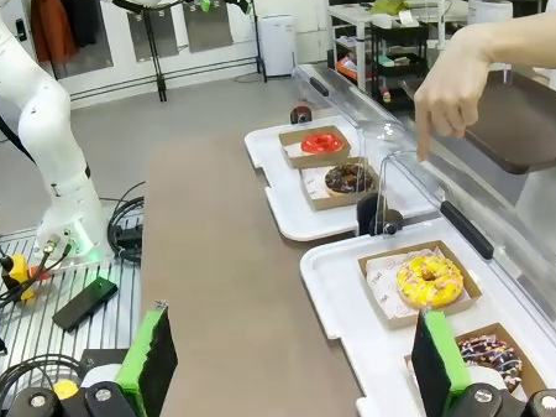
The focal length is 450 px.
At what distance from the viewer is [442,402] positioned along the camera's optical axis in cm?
9.9

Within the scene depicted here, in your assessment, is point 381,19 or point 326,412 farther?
point 381,19

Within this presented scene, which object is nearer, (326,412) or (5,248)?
(326,412)

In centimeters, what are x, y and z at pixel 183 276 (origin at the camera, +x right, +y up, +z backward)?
(-14.5, -10.5, -67.9)

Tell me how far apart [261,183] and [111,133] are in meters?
2.689

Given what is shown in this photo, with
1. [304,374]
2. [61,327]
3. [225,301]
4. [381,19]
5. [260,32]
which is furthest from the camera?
[260,32]

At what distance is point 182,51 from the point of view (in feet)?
12.346

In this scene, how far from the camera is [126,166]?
8.871 feet

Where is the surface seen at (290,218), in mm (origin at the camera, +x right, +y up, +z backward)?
(22, -17, -759)

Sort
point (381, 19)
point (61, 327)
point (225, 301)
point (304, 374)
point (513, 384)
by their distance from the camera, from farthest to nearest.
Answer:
point (381, 19), point (61, 327), point (225, 301), point (304, 374), point (513, 384)

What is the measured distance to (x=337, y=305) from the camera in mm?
582

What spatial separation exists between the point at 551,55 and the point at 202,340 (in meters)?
0.553

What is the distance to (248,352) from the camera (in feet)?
1.781

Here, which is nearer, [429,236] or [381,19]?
[429,236]

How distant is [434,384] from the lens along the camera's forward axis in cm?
10.7

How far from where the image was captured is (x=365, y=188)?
789 mm

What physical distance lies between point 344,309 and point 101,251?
61.6 centimetres

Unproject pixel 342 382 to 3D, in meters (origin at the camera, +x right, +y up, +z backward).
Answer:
(0.075, -0.198, -0.485)

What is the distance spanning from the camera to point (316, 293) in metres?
0.595

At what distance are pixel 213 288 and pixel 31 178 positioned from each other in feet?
8.562

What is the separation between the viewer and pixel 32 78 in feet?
2.596

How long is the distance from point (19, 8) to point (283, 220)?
3.769 metres

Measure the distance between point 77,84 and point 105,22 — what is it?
0.621m
